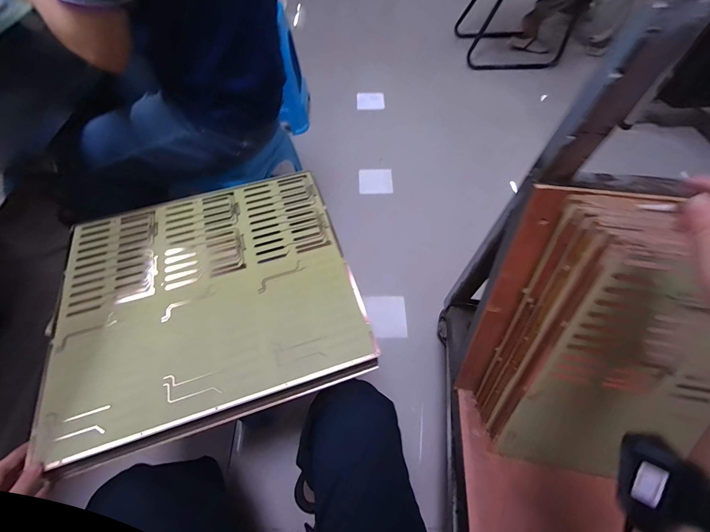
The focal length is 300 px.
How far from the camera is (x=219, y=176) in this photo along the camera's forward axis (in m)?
0.755

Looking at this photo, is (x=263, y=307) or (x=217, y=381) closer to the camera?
(x=217, y=381)

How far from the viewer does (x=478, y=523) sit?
1.608 feet

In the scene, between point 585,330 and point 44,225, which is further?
point 44,225

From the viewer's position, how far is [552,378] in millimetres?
438

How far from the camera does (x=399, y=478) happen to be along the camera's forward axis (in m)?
0.475

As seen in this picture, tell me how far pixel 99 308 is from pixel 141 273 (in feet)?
0.266

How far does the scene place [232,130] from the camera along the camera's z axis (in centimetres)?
64.1

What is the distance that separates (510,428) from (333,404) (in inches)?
12.29

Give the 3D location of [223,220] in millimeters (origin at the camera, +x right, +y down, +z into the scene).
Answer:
(-260, -91, 600)

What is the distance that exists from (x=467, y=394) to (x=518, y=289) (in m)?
0.280

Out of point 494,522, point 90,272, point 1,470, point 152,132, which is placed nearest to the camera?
point 1,470

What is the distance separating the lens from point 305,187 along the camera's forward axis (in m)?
0.645

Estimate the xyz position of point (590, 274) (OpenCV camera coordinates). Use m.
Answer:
(0.277, 0.010, 0.357)

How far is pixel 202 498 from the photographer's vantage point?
0.650 metres

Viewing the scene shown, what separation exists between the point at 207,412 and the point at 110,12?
589 millimetres

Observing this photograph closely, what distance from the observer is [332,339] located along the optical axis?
0.478 m

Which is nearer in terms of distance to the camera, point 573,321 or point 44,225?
point 573,321

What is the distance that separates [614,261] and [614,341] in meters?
0.131

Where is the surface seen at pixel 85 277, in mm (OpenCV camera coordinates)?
(-480, 20, 538)

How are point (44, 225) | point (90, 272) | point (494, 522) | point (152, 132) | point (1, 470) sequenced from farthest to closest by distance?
1. point (44, 225)
2. point (152, 132)
3. point (90, 272)
4. point (494, 522)
5. point (1, 470)

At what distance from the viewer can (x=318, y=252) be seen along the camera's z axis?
0.558m

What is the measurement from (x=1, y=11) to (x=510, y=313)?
0.991m
